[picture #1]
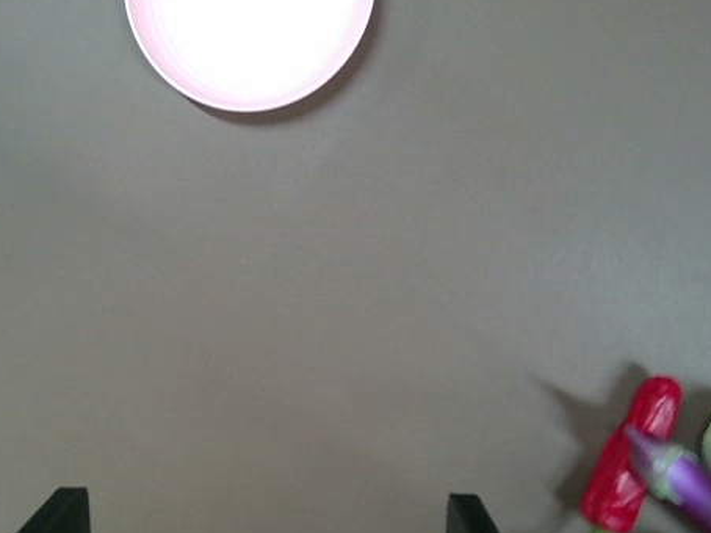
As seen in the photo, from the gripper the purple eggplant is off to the right.
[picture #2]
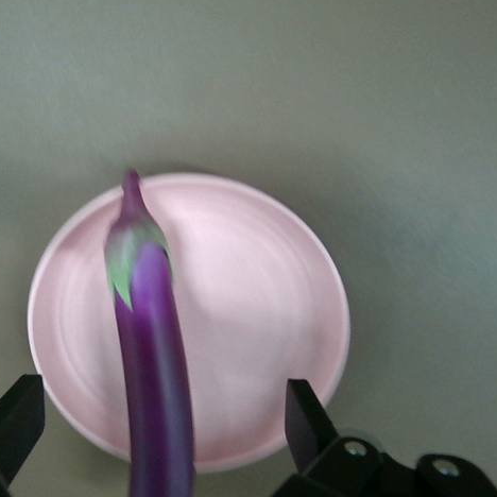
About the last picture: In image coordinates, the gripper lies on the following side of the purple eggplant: right.
